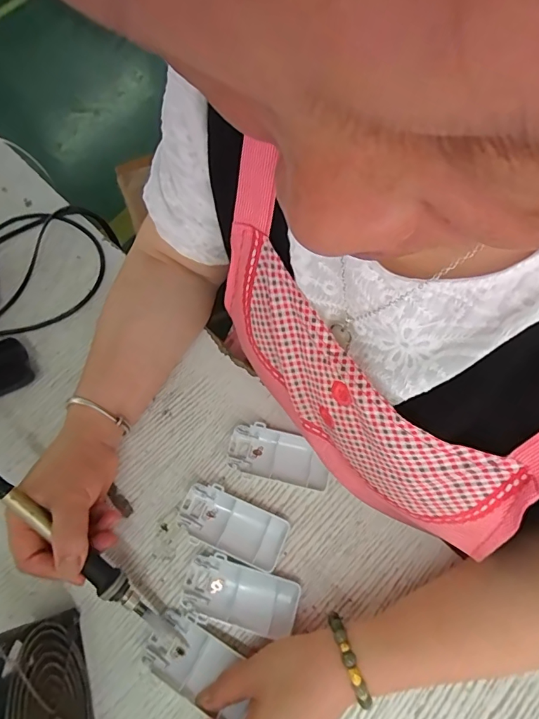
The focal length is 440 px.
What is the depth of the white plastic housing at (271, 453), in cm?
41.3
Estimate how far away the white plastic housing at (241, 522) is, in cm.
39.1
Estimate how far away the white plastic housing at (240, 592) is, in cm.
37.0
